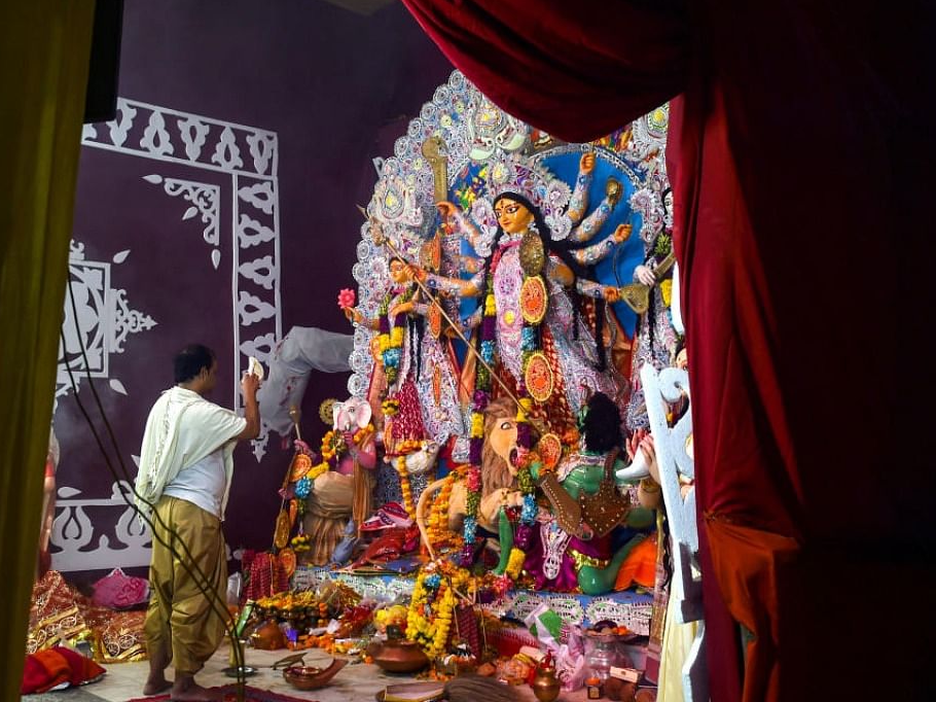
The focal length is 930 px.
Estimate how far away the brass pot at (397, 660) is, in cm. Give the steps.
Edge pixels: (372, 658), (428, 658)
Actual size ≈ 30.8 cm
Apparent size = 428 − 372 = 56 px
Depth = focal length × actual size ÷ apparent size = 930 × 30.8 ÷ 56 = 511.5 cm
